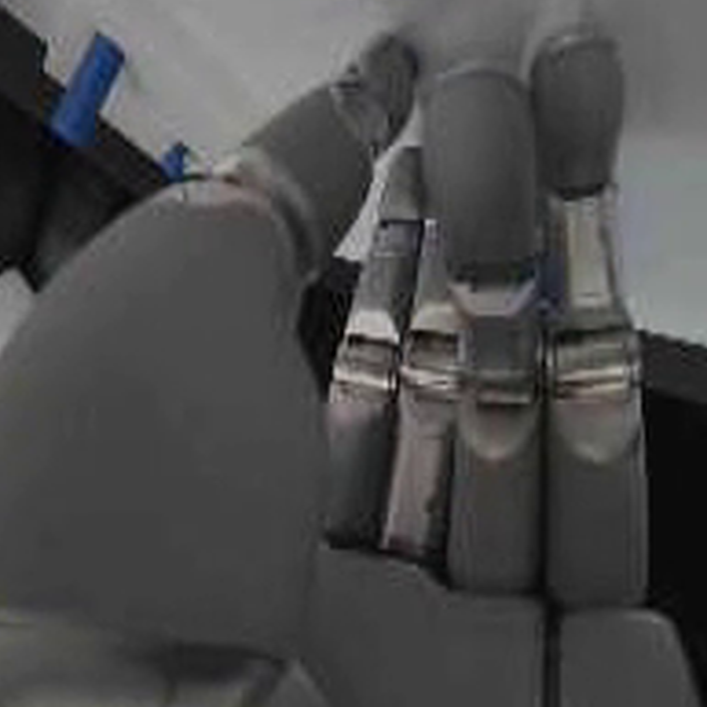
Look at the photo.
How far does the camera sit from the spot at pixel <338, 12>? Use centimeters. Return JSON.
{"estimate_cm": 11.2}
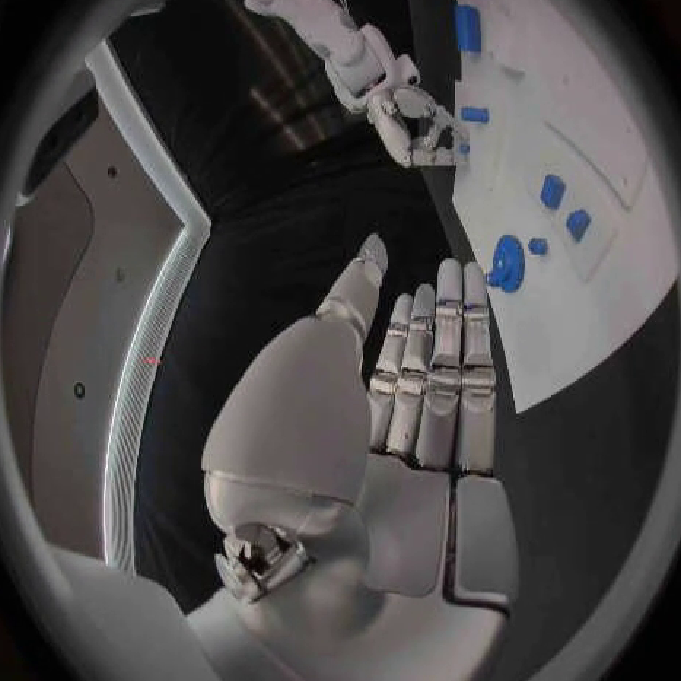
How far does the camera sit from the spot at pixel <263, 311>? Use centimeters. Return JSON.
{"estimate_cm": 95.6}
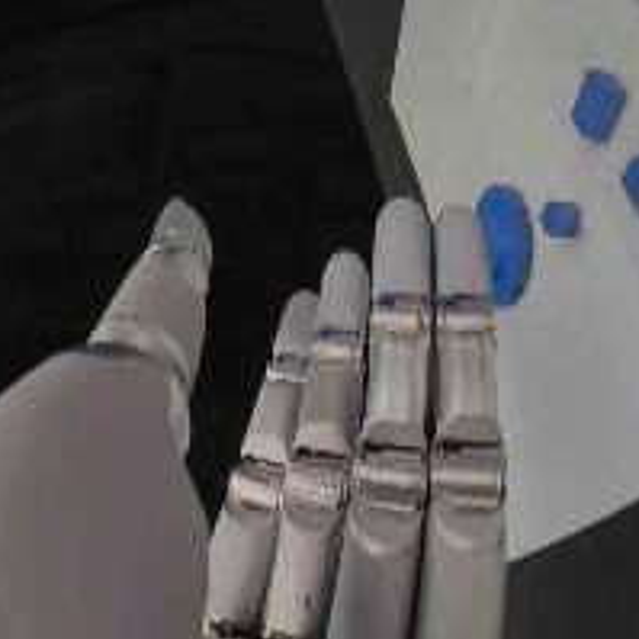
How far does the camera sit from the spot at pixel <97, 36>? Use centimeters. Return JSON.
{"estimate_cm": 113.6}
